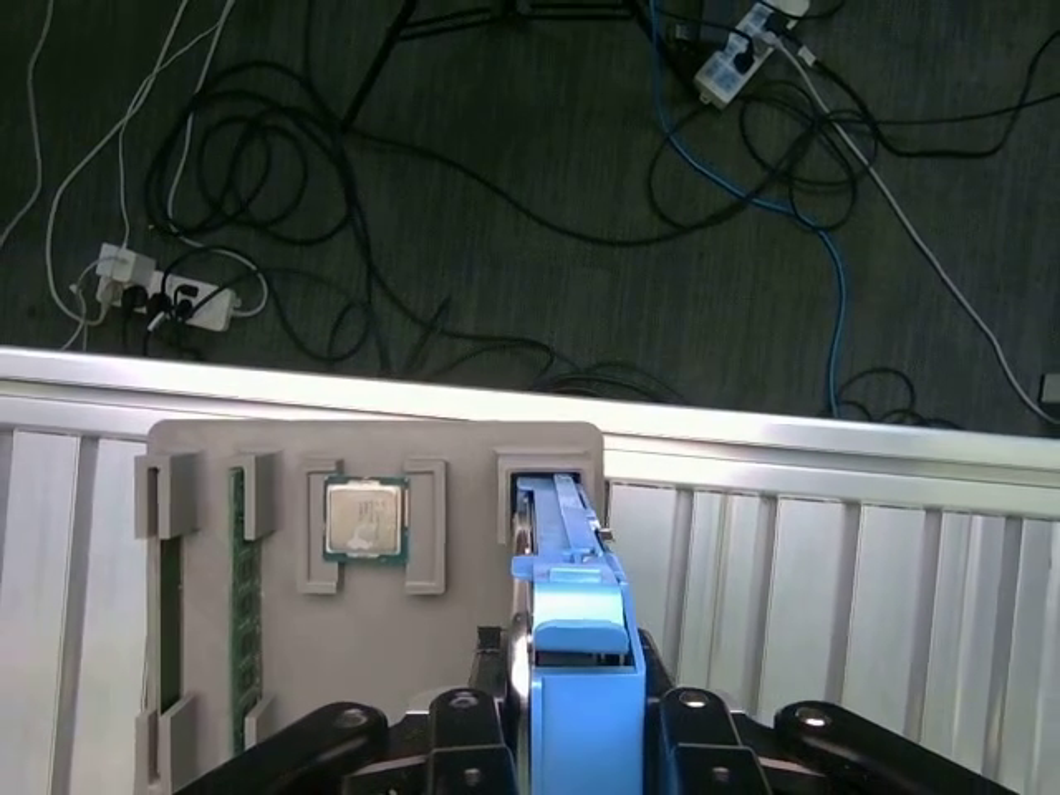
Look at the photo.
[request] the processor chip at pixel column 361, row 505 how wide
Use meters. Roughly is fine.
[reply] 0.03 m
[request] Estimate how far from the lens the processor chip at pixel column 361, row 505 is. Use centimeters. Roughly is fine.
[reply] 28 cm
